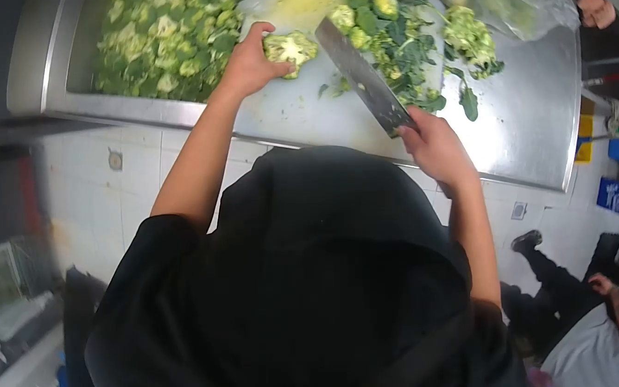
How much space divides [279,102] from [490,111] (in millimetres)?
449

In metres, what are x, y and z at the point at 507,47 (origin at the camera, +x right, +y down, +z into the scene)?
(0.447, -0.310, 0.460)

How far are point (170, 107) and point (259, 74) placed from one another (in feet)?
0.821

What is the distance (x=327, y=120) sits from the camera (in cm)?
50.3

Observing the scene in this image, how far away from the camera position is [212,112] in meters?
0.376

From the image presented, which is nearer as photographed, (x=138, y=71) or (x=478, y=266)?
(x=478, y=266)

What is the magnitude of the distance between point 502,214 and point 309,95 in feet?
5.052

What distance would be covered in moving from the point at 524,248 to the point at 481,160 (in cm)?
134.6

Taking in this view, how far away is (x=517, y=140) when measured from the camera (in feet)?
1.714

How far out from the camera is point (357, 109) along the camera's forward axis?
19.54 inches

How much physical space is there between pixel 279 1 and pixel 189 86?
12.32 inches

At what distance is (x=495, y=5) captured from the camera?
15.13 inches

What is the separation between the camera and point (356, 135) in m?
0.509

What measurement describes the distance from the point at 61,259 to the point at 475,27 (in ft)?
9.262

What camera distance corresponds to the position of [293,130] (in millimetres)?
508

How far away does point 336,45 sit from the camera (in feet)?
1.188

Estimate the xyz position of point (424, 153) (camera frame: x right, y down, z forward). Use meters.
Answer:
(0.147, -0.048, 0.342)

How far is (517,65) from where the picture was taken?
47.3 centimetres

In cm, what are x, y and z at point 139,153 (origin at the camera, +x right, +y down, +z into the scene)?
(-94.2, -19.9, 136.3)
